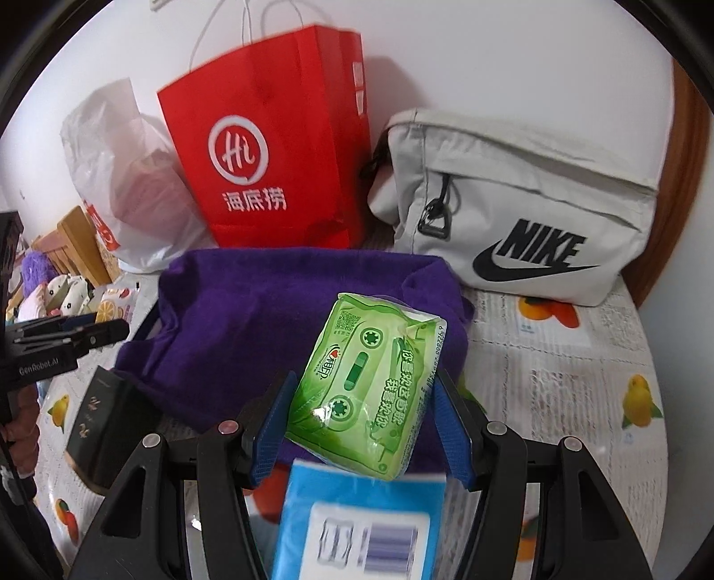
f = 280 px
Which one is closer to the lens, pixel (456, 167) or pixel (481, 420), in this image?
Options: pixel (456, 167) | pixel (481, 420)
=> pixel (481, 420)
Camera-to-pixel (564, 283) range?
Options: 11.5 cm | 23.6 cm
=> 23.6 cm
Pixel (434, 192) is how far from the camera?
Options: 24.5 cm | 37.0 cm
=> 24.5 cm
Is pixel (185, 122) out past 10 cm from the camera?
Options: No | Yes
=> Yes
What distance is pixel (597, 339) from the camera at?
Options: 22.6 cm | 15.5 cm | 10.6 cm | 32.9 cm
=> 22.6 cm
